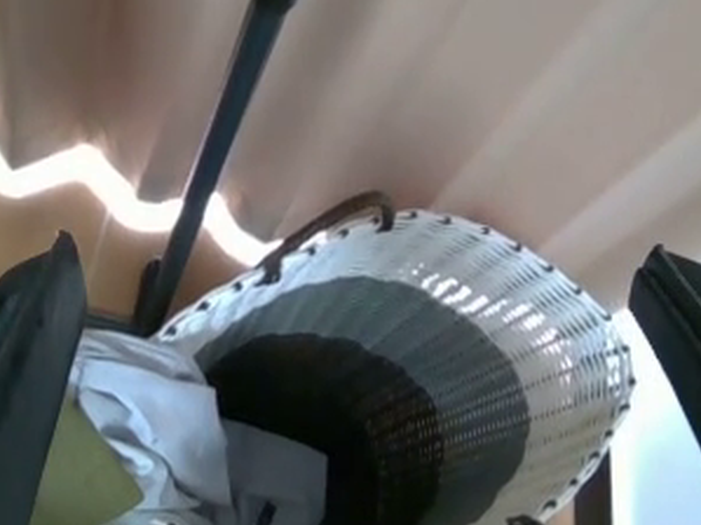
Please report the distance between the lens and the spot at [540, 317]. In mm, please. Around 815 mm.
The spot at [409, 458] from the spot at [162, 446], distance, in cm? Around 56.0 cm.
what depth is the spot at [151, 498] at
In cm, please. I'd estimate 53.1 cm.
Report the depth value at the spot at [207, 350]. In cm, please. 75.2 cm.
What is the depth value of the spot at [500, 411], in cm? Roughly 89.6 cm.
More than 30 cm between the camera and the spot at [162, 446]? Yes.
